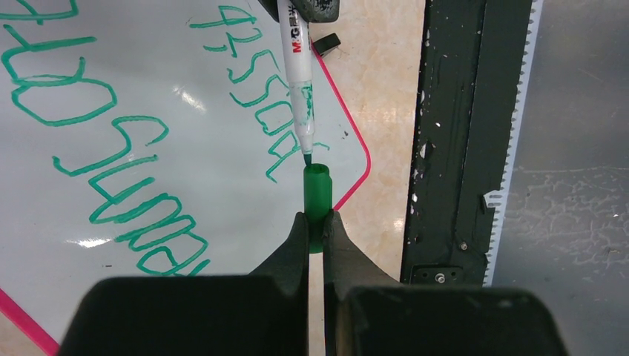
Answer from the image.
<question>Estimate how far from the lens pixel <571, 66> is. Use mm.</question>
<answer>about 378 mm</answer>
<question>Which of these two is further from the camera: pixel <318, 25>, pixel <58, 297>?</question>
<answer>pixel <318, 25></answer>
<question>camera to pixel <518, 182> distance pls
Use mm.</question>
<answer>about 410 mm</answer>
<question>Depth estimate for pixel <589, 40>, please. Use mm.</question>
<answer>about 371 mm</answer>
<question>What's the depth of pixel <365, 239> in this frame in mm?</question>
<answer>about 423 mm</answer>
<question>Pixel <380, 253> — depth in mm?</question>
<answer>about 430 mm</answer>
